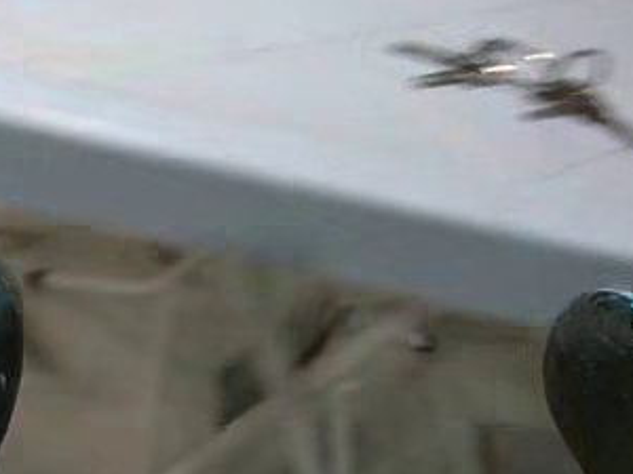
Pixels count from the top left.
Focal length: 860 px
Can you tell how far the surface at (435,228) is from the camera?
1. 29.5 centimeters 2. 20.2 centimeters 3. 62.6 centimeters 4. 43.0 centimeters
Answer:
1. 29.5 centimeters
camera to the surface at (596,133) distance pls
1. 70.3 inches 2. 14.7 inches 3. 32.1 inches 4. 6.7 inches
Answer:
2. 14.7 inches
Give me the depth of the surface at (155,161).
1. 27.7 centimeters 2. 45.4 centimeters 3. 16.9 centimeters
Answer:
1. 27.7 centimeters
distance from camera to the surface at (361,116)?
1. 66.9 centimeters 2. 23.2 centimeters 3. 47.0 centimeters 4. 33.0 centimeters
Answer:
4. 33.0 centimeters
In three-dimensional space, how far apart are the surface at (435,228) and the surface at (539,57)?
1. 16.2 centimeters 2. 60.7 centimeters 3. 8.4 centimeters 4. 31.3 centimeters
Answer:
1. 16.2 centimeters
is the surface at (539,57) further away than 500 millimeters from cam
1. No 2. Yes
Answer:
1. No
